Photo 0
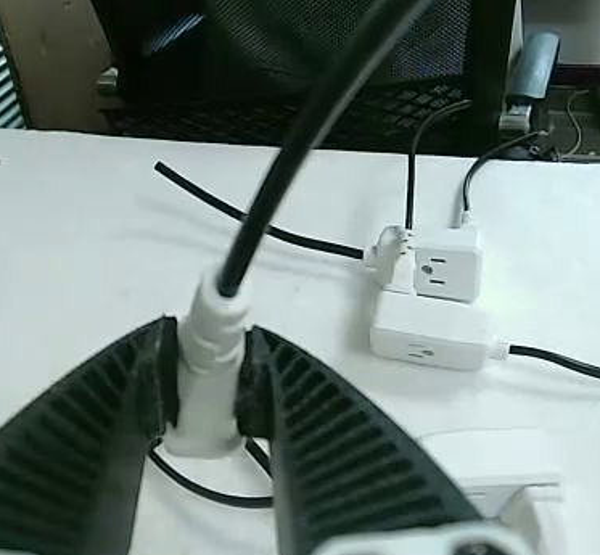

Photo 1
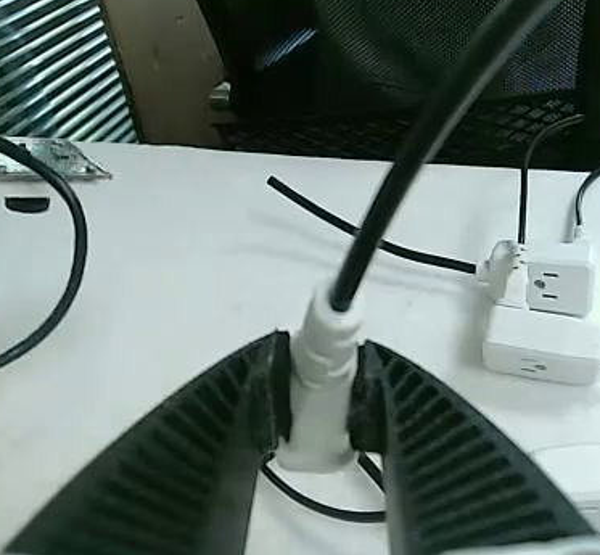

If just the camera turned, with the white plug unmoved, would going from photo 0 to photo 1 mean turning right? no
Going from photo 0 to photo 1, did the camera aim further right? no
